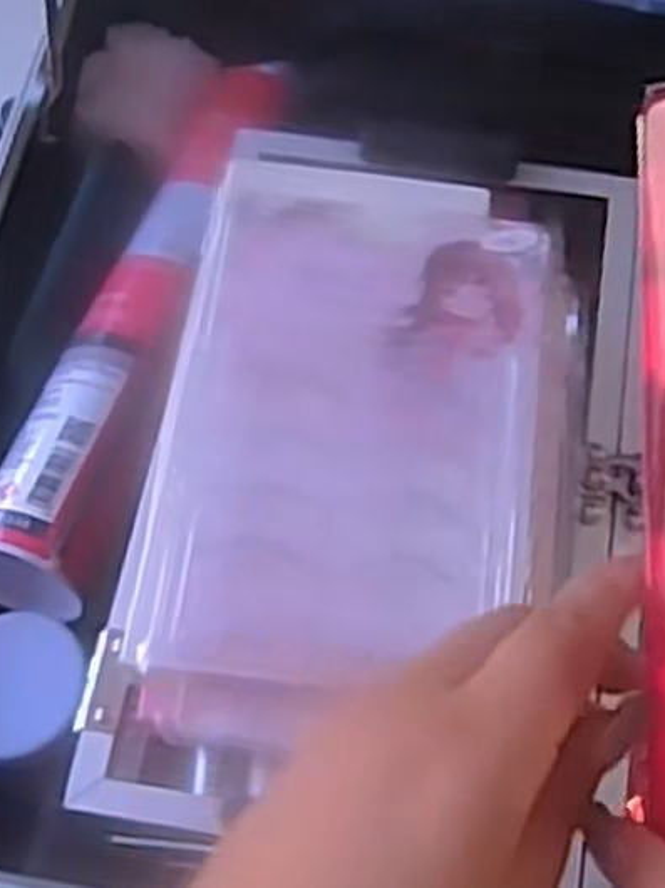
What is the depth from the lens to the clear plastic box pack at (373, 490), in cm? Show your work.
Opposite edges: (279, 162), (279, 751)
Real size parallel to the image plane ~ 17.5 cm
Apparent size = 751 - 162 = 589 px
Focal length ~ 1270 px
Distance = focal length * real size / apparent size = 1270 * 17.5 / 589 = 37.7 cm
